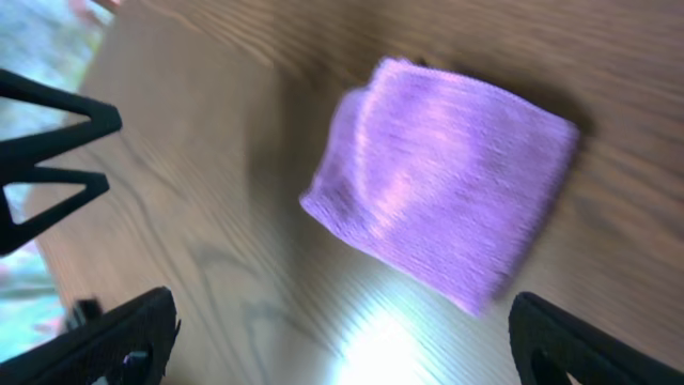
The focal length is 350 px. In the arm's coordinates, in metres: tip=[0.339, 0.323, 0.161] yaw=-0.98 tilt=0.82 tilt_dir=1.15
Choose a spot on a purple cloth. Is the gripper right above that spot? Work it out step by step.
Purple cloth: at (438, 178)
Spot straight below the gripper: (454, 295)
Gap right in the image ≈ 0.000 m
Gap up in the image ≈ 0.071 m
Image right, in the arm's axes = (cos(yaw), sin(yaw)) = (cos(-0.98), sin(-0.98)) = (0.557, -0.830)
Image up, in the arm's axes = (-sin(yaw), cos(yaw)) = (0.830, 0.557)
Move = gap right · image right + gap up · image up = 0.000 · (0.557, -0.830) + 0.071 · (0.830, 0.557) = (0.059, 0.040) m
Target = tip + move = (0.339, 0.323) + (0.059, 0.040) = (0.398, 0.363) m
Length of the move = √(0.059² + 0.040²) = 0.071 m
Lined up (within 0.02 m)? 0.071 ≥ 0.02, so no
